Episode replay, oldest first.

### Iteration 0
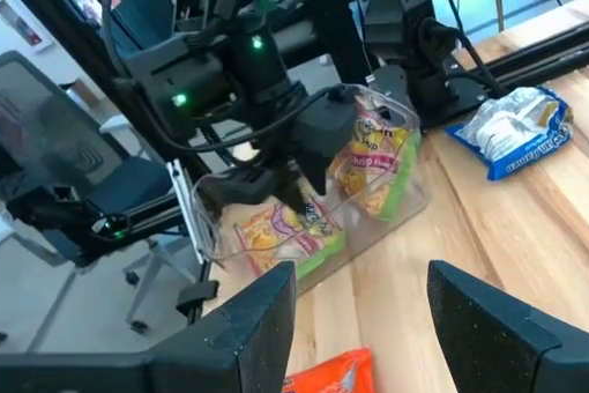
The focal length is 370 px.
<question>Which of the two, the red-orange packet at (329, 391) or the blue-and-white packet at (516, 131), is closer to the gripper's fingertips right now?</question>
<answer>the red-orange packet</answer>

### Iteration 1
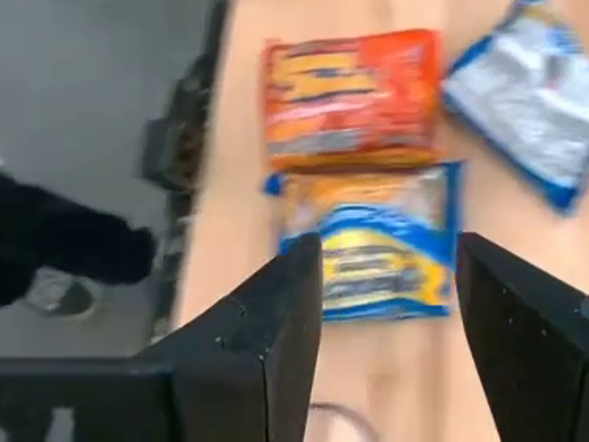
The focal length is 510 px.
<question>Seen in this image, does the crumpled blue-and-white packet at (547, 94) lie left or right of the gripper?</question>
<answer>right</answer>
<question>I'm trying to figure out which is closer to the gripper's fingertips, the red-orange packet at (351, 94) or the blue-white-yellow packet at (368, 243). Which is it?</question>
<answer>the blue-white-yellow packet</answer>

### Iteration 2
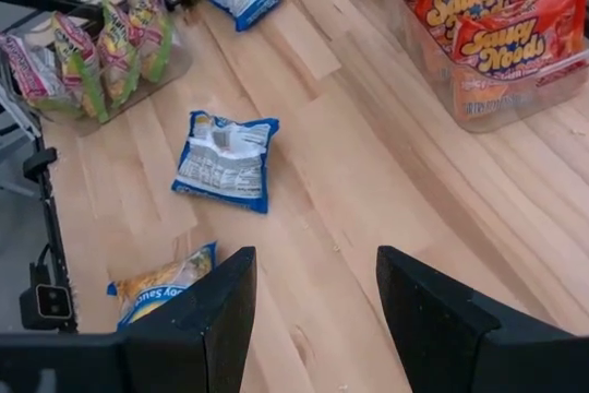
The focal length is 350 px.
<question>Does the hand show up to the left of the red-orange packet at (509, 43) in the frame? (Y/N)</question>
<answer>Y</answer>
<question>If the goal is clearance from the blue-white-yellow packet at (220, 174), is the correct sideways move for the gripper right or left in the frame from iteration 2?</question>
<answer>right</answer>
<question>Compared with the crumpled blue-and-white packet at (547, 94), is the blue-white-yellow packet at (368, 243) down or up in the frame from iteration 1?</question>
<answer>down</answer>
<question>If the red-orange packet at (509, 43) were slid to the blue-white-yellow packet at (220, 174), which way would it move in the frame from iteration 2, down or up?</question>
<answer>down</answer>
